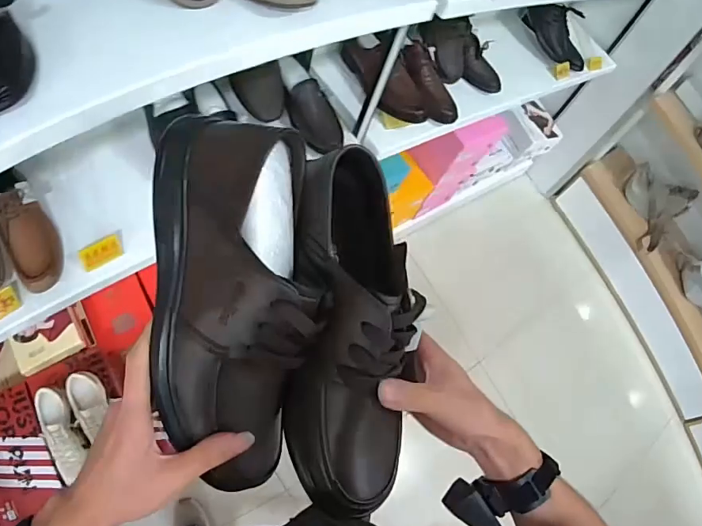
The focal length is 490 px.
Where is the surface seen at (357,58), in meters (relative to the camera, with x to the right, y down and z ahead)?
(0.022, -0.479, 1.073)

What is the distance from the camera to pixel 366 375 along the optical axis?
0.316 m

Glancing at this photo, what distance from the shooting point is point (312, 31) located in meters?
0.563

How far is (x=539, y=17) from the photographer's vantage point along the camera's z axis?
125.4cm

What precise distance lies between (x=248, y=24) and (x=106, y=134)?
1.574ft

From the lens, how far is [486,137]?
1390mm

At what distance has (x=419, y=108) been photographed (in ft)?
3.318

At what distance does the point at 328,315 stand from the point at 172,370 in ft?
0.367

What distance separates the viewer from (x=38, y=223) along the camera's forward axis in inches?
27.55

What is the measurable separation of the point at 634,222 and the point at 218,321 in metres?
2.110

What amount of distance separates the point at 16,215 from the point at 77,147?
225 mm

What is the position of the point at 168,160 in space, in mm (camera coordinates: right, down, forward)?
(-121, -70, 307)

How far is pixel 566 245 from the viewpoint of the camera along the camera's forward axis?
6.727 ft

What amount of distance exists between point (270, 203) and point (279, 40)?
0.332m

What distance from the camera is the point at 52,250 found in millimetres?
719

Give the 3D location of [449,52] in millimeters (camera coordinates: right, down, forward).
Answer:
(250, -516, 1108)

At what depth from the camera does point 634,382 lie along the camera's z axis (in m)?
1.882
